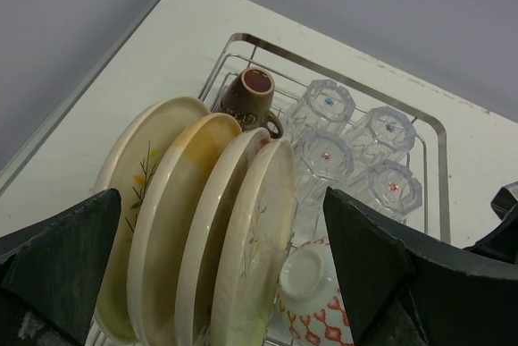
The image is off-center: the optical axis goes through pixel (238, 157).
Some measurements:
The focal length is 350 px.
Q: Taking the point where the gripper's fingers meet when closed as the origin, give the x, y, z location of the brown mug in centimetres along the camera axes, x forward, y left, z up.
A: [25.7, -1.9, 9.0]
